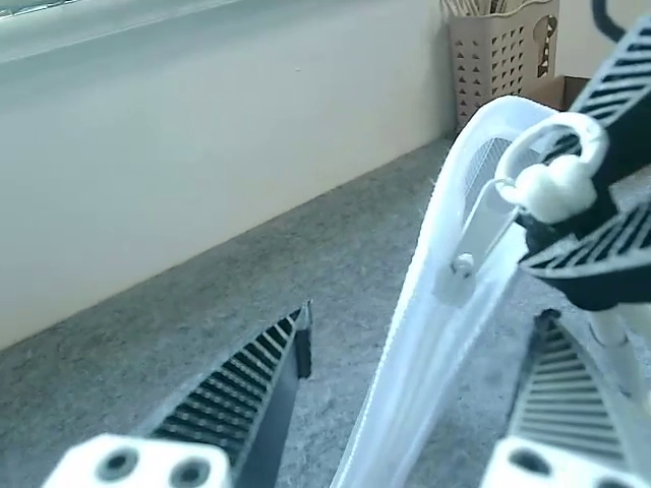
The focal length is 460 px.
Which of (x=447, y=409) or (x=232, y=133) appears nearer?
(x=447, y=409)

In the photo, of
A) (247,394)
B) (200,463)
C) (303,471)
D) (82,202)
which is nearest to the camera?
(200,463)

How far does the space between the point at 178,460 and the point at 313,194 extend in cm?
48.0

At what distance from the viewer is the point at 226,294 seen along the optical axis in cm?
42.4

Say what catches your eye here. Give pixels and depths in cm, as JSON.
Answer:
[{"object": "beige perforated holder", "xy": [504, 52], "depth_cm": 53.5}, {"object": "pale wall", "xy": [204, 153], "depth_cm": 46.0}]

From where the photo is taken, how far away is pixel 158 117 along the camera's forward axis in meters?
0.426

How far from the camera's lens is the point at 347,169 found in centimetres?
56.0

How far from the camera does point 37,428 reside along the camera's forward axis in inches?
12.95

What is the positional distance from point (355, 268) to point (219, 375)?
1.065ft

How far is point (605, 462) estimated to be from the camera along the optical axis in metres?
0.075

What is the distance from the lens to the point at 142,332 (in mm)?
398

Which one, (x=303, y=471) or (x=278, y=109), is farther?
(x=278, y=109)

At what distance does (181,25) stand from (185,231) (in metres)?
0.193

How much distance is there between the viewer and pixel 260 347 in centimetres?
11.0

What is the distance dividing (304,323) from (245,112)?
1.272 ft

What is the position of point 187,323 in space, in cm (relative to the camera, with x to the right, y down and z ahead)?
(-11.9, 7.1, 39.9)

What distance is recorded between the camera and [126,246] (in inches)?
17.65

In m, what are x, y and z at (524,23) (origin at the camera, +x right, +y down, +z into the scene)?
(0.230, -0.251, 0.533)
